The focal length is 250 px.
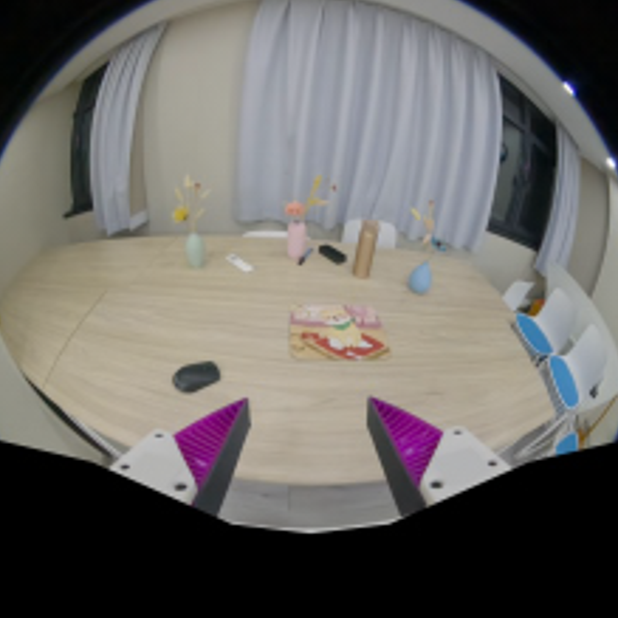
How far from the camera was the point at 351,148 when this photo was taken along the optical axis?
1157 millimetres

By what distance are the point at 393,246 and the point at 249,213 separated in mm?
942

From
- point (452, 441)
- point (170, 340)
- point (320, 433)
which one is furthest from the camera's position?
point (170, 340)

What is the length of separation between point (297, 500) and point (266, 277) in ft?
3.31

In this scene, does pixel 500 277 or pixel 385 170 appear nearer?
pixel 385 170

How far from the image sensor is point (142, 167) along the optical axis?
3.710ft

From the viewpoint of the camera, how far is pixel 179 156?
45.23 inches

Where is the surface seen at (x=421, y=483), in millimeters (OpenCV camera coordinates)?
(40, 62, 63)

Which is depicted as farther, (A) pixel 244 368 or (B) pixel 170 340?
(B) pixel 170 340

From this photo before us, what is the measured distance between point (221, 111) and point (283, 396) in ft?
4.89

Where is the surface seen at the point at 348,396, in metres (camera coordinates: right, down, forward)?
(0.085, 0.189, 0.508)

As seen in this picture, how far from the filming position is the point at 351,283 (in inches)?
33.79

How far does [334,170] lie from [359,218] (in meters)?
0.37

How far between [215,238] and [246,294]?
48.8cm

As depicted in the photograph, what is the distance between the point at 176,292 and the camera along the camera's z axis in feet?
2.39

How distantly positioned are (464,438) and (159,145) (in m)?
1.80

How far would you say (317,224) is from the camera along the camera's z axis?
1.49 m

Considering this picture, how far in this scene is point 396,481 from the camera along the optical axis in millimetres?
82

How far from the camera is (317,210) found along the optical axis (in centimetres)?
140.2

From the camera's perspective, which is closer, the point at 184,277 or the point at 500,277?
the point at 184,277

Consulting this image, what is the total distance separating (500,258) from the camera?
5.196 feet

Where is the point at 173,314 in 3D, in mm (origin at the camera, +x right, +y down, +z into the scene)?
(-396, 16, 646)

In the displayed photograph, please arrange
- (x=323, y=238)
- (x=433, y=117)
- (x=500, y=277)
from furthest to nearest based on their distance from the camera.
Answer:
(x=500, y=277) > (x=323, y=238) > (x=433, y=117)
